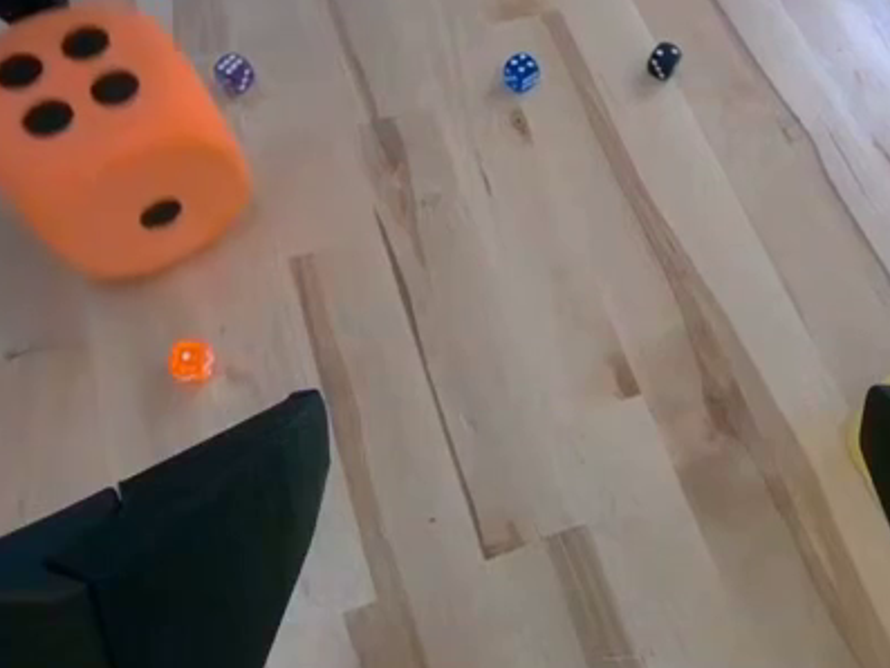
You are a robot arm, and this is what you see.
the orange-red die seen at x=88, y=117 side relative to gripper (left/right): Left.
Cam view up-or-down from the gripper axis for the orange-red die seen at x=88, y=117: Up.
remaining stroke from fingertips to the orange-red die seen at x=88, y=117: 6.7 inches.
